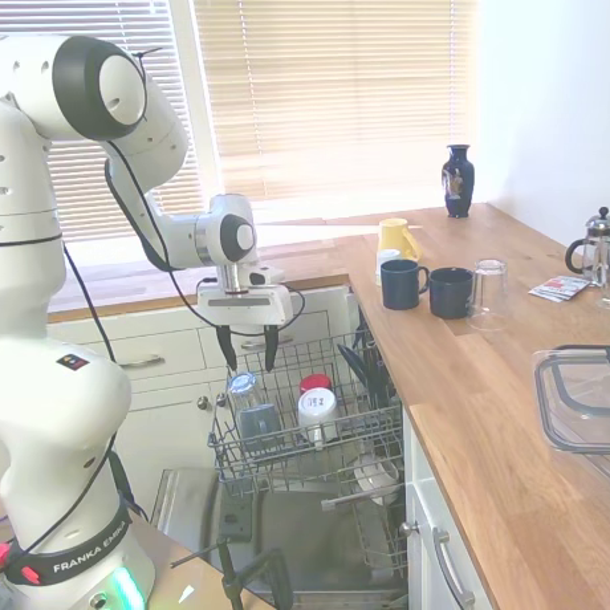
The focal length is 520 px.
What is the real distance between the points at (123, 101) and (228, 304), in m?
0.54
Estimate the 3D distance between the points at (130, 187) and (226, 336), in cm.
38.5
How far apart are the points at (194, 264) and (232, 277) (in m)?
0.09
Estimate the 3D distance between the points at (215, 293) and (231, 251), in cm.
16.9
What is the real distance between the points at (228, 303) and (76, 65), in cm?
58.2
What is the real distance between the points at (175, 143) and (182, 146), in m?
0.01
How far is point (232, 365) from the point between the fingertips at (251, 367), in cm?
4.1
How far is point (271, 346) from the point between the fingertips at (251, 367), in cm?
7.2
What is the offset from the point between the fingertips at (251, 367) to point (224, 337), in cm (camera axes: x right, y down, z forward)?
-5.3, -6.3, -0.6
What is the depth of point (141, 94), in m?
0.57
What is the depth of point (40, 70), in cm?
51.9
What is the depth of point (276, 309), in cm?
100.6
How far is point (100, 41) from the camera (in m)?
0.53
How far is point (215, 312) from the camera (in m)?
1.05
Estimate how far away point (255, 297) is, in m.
1.02
